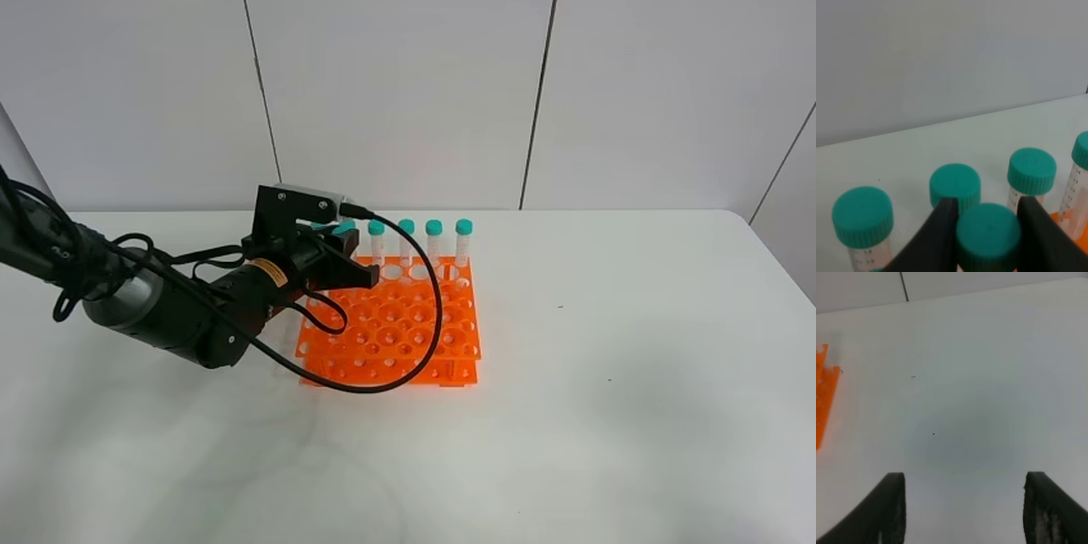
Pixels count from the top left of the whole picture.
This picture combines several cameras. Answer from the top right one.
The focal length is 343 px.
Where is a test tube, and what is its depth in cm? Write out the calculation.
Position in the image: (987, 234)
Endpoints: (957, 237), (1020, 237)
Size in the image = 1020 - 957 = 63 px
True size ≈ 1.9 cm
Depth = focal length * true size / size in the image = 343 * 1.9 / 63 = 10.3 cm
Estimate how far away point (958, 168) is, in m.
0.15
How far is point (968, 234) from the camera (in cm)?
10.1
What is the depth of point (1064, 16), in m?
0.37
